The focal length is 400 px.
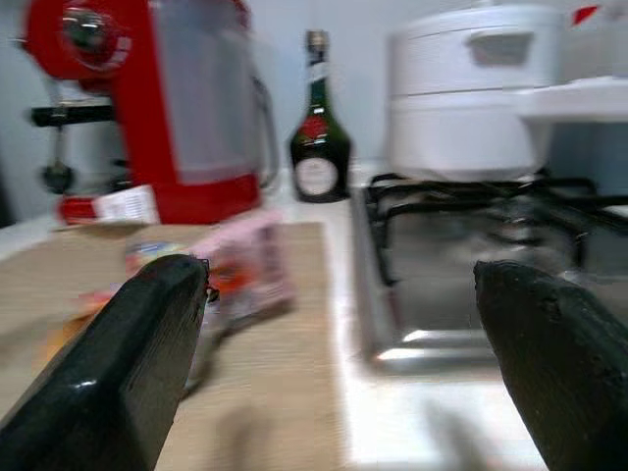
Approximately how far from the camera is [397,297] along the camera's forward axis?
231 millimetres

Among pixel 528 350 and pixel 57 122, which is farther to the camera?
pixel 57 122

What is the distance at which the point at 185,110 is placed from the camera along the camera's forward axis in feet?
1.473

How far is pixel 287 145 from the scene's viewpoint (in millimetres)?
571

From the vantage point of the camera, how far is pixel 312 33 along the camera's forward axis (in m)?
0.528

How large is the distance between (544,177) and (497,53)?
14.9 centimetres

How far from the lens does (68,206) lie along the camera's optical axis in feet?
1.573

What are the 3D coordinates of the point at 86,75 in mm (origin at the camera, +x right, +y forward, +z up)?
(-254, 445, 174)

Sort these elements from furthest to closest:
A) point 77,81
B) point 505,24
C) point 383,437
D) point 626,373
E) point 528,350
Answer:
point 77,81 > point 505,24 > point 383,437 > point 528,350 > point 626,373

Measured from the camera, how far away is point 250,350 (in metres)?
0.204

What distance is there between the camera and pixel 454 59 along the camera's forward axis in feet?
1.288

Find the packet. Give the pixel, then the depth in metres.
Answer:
[245,269], 0.220 metres

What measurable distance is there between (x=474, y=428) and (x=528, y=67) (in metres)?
0.361

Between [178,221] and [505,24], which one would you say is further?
[178,221]

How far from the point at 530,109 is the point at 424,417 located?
1.127ft

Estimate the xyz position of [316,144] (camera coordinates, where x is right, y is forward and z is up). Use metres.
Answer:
(0.005, 0.542, 0.117)

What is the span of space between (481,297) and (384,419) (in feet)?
0.278

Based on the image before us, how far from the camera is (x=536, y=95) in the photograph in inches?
15.06
